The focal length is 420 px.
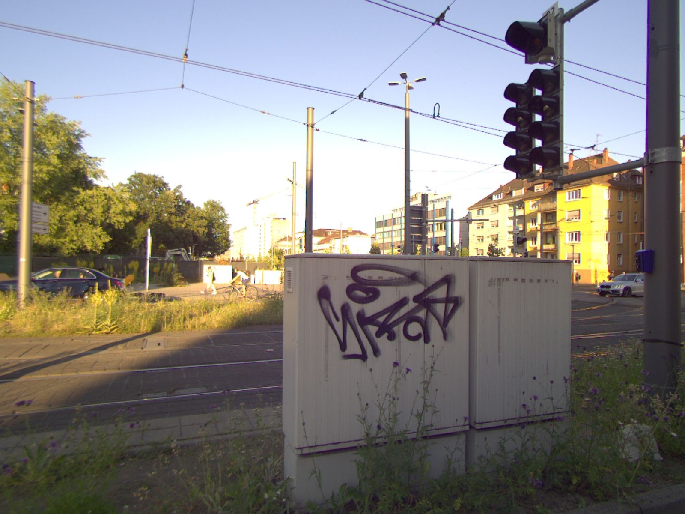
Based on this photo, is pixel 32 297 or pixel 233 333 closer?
pixel 233 333

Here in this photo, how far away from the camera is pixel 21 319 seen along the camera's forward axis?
949 cm

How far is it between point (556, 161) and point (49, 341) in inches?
353

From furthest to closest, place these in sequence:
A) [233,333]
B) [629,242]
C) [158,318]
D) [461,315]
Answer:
[629,242] > [158,318] > [233,333] > [461,315]

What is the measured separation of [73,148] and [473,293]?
236ft

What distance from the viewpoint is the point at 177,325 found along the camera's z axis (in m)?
9.96

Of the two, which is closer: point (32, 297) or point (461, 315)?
point (461, 315)

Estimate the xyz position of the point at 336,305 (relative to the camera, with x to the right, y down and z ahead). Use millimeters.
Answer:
(-36, 266, 2399)

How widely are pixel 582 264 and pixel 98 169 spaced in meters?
70.4

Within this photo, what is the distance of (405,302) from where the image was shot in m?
2.51

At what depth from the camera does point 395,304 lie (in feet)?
8.15

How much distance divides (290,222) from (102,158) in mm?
33561

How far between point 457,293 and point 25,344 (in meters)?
8.33

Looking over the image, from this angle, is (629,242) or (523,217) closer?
(629,242)

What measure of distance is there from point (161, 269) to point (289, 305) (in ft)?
143

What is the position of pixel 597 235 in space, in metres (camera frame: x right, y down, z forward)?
(39.77, -3.21, 65.36)

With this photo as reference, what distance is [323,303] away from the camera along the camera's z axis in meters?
2.33

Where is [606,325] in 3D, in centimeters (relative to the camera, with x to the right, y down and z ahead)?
(688, 171, 1093)

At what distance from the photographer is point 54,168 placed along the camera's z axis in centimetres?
4840

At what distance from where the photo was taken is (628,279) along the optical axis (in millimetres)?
25878

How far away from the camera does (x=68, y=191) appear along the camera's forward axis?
167 ft

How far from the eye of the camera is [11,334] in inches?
336

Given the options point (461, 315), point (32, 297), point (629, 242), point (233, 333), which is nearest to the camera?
point (461, 315)
